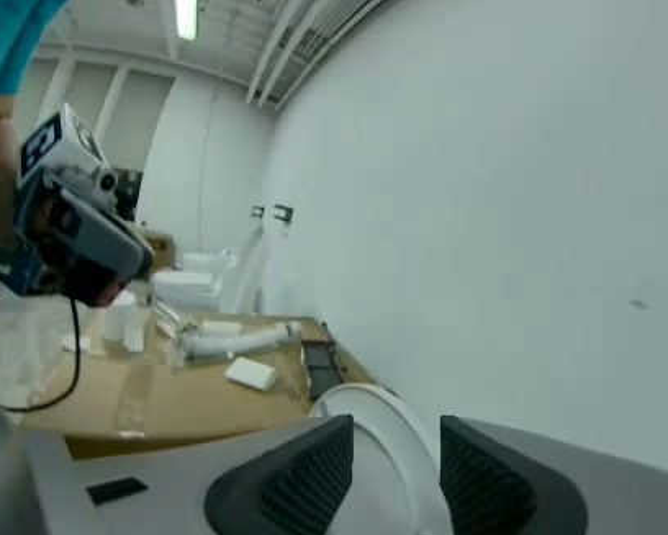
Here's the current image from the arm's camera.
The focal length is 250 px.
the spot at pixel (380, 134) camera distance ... 0.894 m
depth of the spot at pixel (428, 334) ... 0.527 m
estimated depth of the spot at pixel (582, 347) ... 0.241 m
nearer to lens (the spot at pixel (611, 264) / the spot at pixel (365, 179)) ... The spot at pixel (611, 264)
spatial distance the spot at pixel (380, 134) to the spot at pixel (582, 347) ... 0.930 m
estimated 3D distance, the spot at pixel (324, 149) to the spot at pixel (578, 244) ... 1.362 m
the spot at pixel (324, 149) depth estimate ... 1.396 m
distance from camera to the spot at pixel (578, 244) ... 0.275 m
